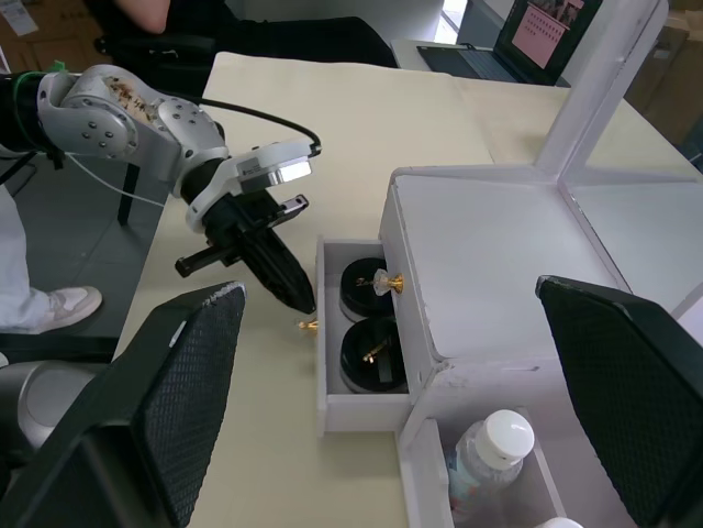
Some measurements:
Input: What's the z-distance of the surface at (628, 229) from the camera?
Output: Approx. 29.0 centimeters
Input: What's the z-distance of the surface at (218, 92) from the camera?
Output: Approx. 59.6 centimeters
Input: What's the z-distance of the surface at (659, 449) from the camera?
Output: Approx. 6.5 centimeters
